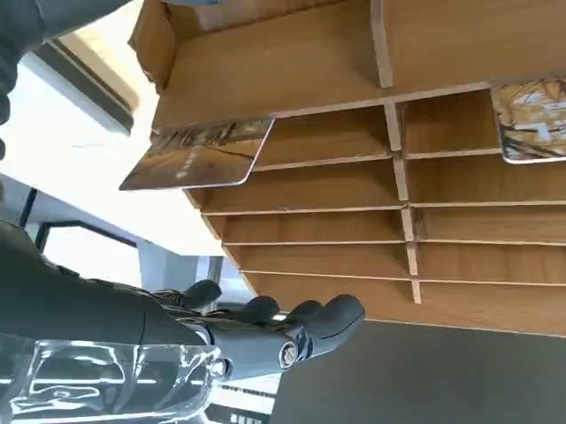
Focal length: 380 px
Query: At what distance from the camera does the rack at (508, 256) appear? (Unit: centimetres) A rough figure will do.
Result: 18
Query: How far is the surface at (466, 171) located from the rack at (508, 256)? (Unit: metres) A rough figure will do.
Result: 0.05
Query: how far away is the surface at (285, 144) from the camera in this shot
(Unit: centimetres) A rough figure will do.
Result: 16
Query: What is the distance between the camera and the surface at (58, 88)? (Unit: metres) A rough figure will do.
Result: 0.23
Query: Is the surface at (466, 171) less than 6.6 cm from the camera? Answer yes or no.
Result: no
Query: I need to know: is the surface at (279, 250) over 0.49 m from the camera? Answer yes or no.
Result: no
